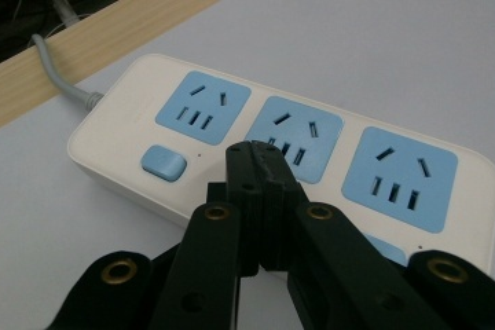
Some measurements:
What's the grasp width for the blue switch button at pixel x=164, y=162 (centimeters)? 1.2 centimetres
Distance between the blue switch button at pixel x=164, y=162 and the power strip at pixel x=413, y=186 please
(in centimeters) It comes to 9.4 centimetres.
